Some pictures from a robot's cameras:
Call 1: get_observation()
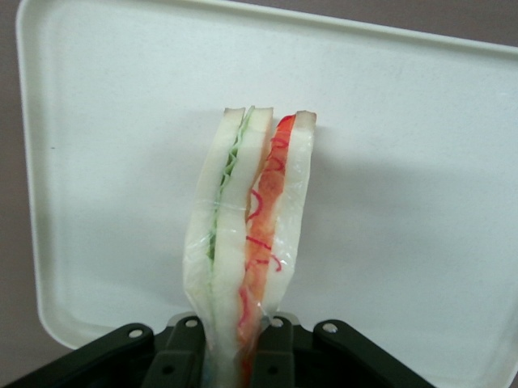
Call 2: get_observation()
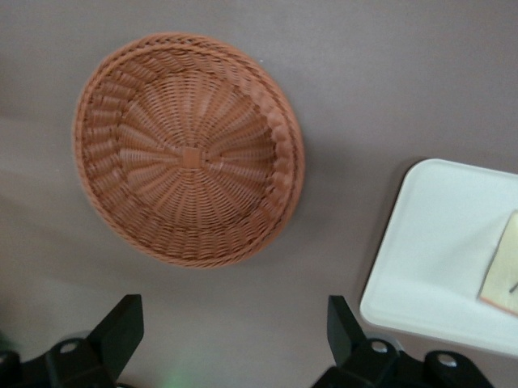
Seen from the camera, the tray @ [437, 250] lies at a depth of 44 centimetres.
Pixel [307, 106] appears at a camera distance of 40 centimetres.
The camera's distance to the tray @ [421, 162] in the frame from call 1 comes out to 21 centimetres.
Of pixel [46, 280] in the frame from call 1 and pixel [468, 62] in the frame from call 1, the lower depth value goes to pixel [468, 62] in the frame from call 1.
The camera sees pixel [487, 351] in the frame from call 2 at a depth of 49 centimetres.
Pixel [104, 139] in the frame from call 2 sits 41 centimetres from the camera.
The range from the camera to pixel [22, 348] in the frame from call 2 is 61 centimetres.
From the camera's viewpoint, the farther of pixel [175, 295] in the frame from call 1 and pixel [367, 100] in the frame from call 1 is pixel [175, 295] in the frame from call 1.
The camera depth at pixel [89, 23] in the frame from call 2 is 40 centimetres.
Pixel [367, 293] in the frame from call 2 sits 47 centimetres from the camera.
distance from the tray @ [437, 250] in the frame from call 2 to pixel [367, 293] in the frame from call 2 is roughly 12 centimetres
